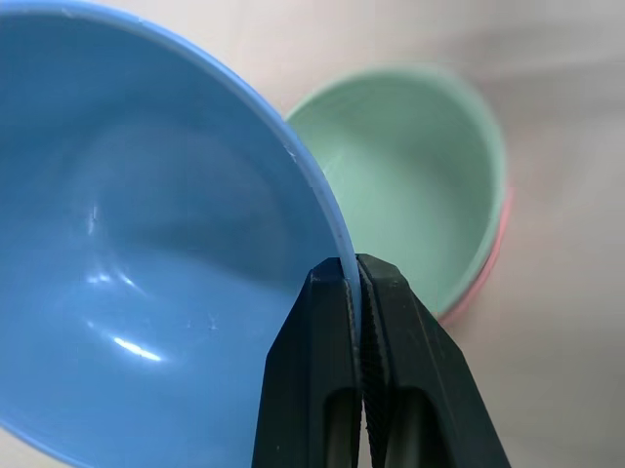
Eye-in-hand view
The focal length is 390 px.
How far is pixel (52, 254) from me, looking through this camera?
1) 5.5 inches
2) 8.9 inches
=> 1
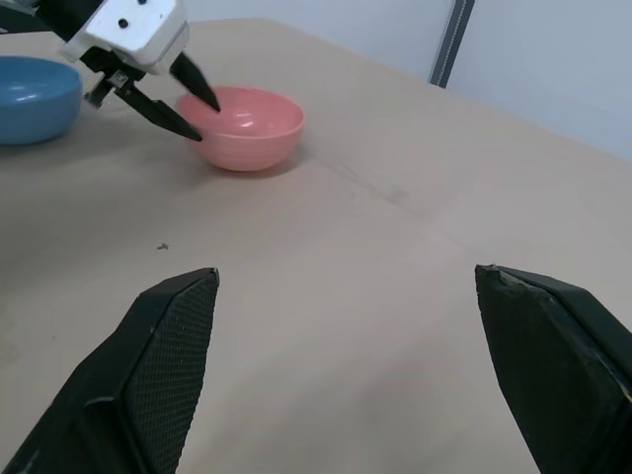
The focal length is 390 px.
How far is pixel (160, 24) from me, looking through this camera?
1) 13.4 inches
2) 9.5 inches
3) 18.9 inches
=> 2
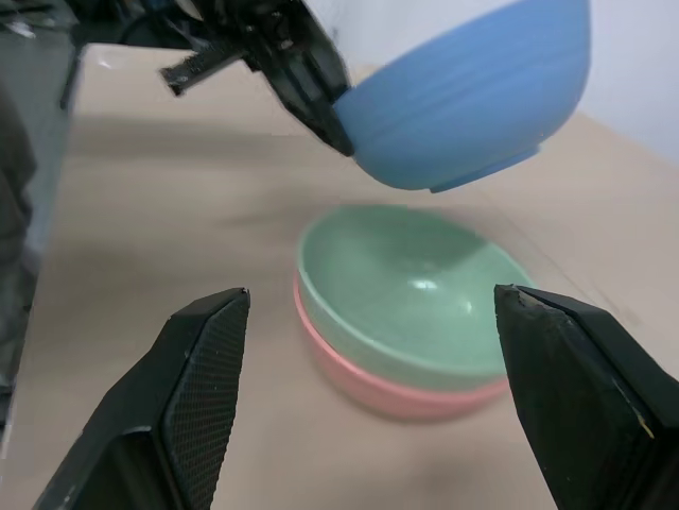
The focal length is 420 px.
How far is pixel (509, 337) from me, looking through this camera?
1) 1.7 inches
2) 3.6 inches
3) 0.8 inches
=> 2
